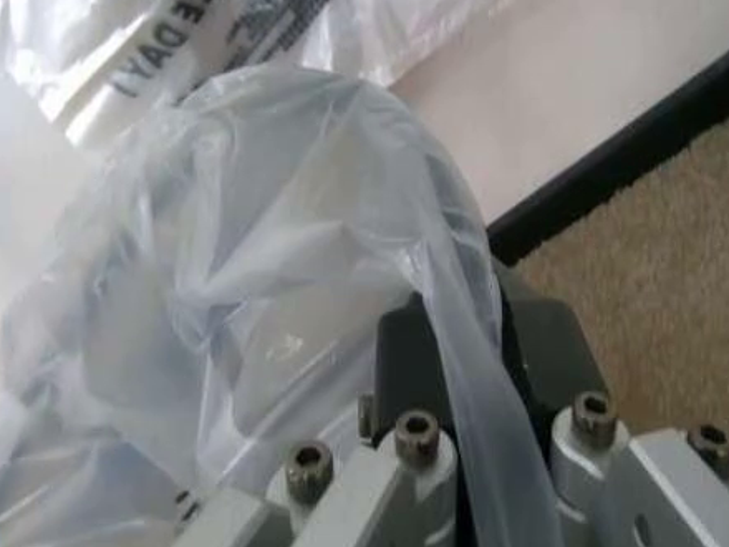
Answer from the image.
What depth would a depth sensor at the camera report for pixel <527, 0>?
38.6 centimetres or so.
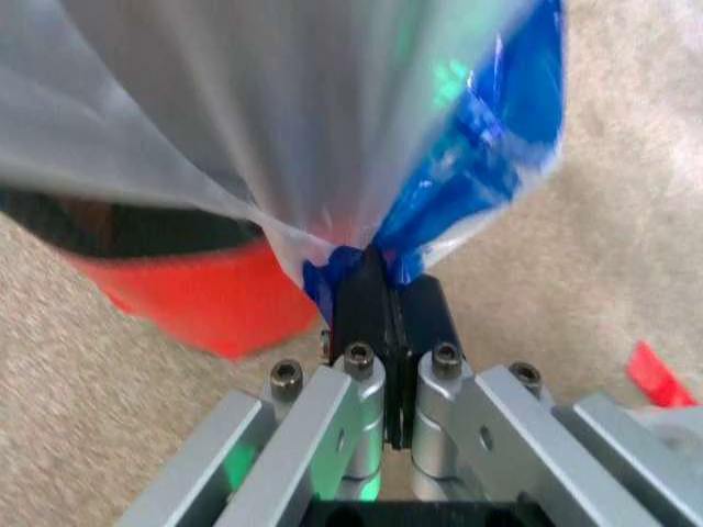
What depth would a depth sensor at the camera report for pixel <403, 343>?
9.7 centimetres or so.
